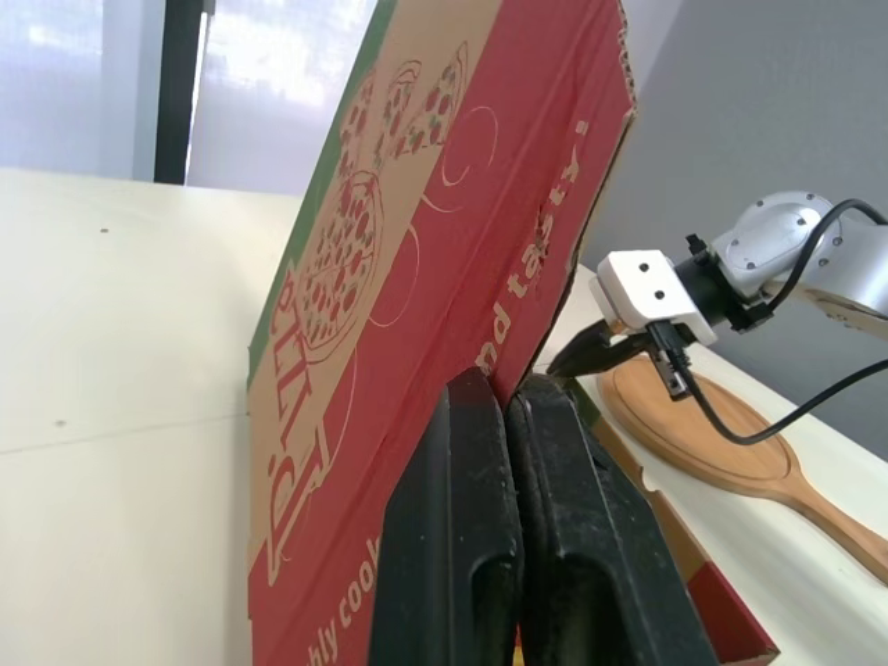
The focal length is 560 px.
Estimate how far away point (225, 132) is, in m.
0.695
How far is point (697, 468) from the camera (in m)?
0.442
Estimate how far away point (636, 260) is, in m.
0.342
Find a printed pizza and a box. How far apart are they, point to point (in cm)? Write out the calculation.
Printed pizza: at (340, 250), depth ≈ 20.7 cm
Box: at (486, 111), depth ≈ 13.3 cm
Difference across the image ≈ 5.4 cm
Depth difference = 20.7 − 13.3 = 7.4 cm
Distance = √(difference across the image² + depth difference²) = √(5.4² + 7.4²) = 9.2 cm
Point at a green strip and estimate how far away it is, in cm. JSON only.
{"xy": [378, 28], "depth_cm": 23.1}
